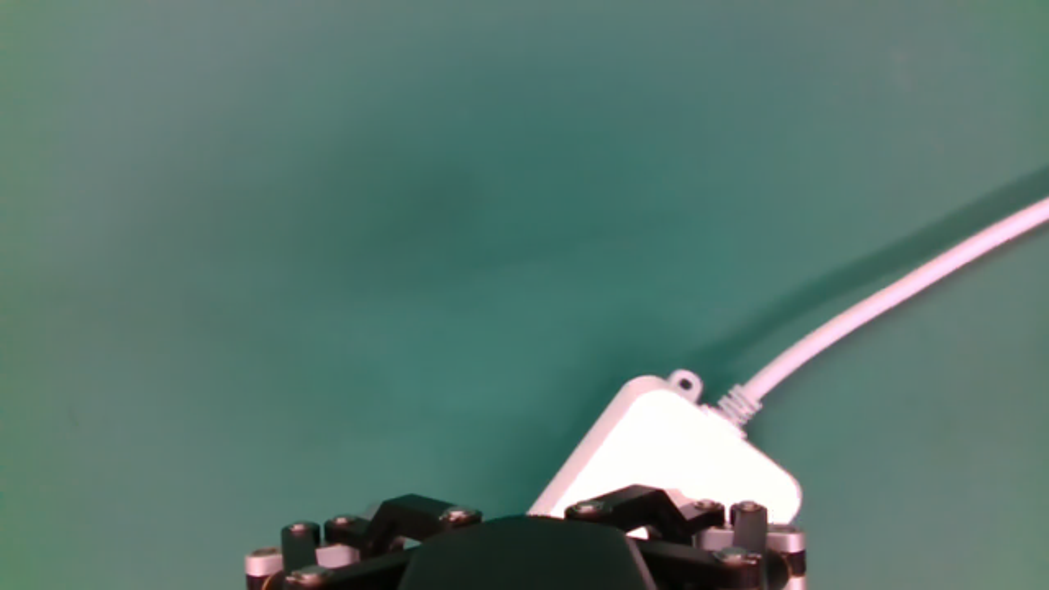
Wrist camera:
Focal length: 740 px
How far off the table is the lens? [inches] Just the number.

11.0

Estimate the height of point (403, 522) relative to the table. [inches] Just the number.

5.2

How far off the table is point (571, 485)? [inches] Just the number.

1.0

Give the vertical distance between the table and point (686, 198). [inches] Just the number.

0.0

